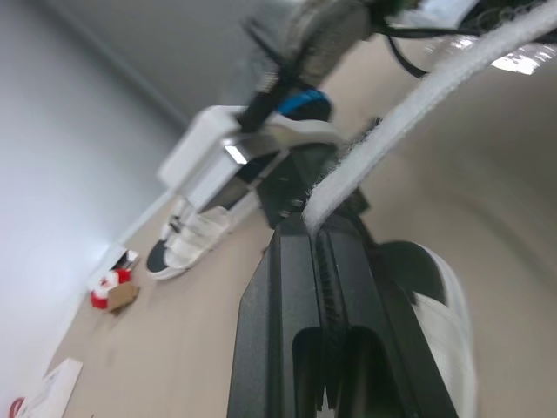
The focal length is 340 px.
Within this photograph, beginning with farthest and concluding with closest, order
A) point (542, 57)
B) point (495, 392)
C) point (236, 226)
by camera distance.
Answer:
point (236, 226), point (542, 57), point (495, 392)

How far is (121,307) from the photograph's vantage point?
1.757ft

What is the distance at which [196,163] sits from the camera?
149 mm

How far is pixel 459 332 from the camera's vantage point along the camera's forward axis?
0.149m

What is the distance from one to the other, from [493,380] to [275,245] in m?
0.128

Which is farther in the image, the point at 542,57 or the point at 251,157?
the point at 542,57

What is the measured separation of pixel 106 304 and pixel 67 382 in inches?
4.36

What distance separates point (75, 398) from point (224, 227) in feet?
1.010

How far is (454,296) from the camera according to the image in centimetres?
16.0

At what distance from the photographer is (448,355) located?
0.466 ft

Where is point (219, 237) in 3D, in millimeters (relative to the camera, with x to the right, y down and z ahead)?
(-72, 36, 403)

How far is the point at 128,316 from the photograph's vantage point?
1.610 ft

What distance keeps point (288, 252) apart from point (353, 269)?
1.3 centimetres

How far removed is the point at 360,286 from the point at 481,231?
0.511 ft

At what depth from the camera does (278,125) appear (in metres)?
0.179

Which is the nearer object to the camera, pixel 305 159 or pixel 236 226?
pixel 305 159

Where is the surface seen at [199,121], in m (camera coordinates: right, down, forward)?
(-0.035, -0.037, 0.148)

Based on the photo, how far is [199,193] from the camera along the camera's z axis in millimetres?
155

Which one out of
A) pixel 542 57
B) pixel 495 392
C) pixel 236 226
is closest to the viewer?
pixel 495 392

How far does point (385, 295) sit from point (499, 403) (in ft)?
0.376

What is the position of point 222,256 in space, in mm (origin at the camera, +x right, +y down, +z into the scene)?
(-67, 58, 395)

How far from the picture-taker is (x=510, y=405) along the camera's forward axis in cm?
13.0
